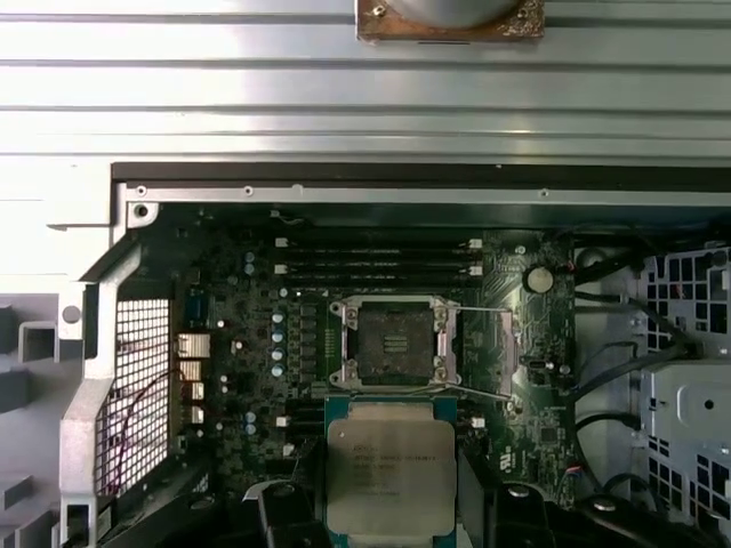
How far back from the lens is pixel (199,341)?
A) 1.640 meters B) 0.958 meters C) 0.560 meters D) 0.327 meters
D
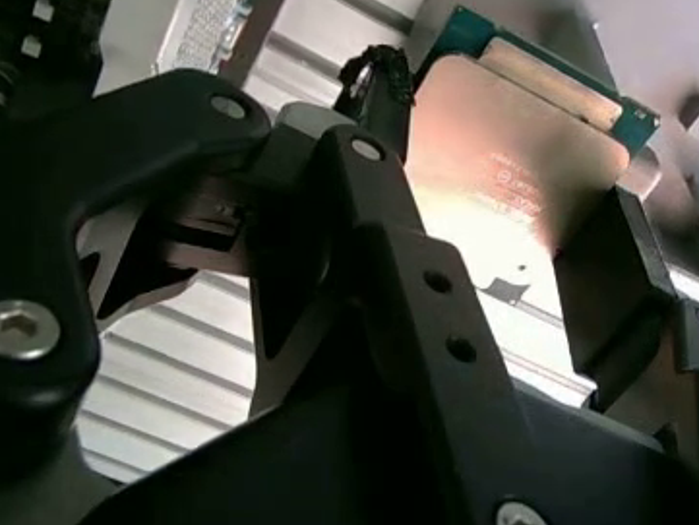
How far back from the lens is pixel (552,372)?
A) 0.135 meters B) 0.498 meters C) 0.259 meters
B
